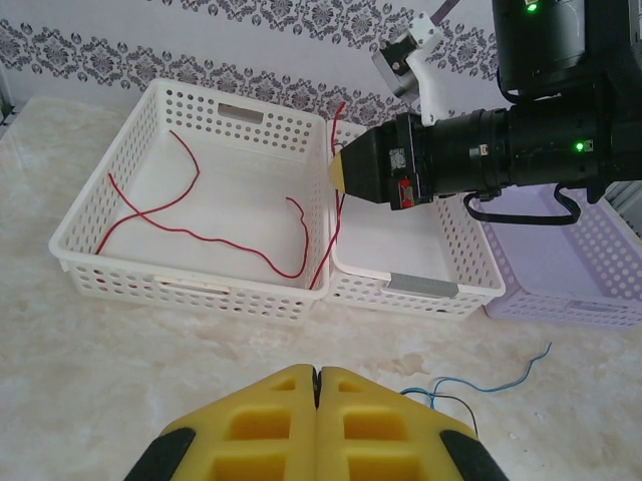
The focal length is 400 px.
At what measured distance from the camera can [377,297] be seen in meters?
0.45

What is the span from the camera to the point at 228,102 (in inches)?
22.80

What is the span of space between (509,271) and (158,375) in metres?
0.42

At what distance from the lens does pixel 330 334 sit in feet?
1.47

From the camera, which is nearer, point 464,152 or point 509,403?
point 464,152

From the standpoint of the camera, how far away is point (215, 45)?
1.871 feet

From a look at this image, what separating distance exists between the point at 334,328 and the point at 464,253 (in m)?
0.22

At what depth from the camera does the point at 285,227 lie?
536 millimetres

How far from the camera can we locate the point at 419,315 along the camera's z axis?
0.49m

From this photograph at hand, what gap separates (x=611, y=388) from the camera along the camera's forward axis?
50.0 cm

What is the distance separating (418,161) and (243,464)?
25.1 centimetres

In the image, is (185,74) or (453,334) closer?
(453,334)

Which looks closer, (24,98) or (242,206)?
(242,206)

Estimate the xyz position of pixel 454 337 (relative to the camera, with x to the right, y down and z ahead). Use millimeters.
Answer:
(175, 116, 490)

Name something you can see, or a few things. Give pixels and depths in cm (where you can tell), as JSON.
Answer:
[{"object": "black cable", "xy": [470, 412]}, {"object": "blue cable", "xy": [489, 389]}, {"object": "mauve basket", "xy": [572, 306], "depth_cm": 50.1}]

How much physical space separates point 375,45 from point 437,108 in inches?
14.51

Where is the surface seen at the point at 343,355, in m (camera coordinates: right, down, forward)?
(0.032, 0.123, 0.434)

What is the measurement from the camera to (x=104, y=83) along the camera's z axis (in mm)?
592
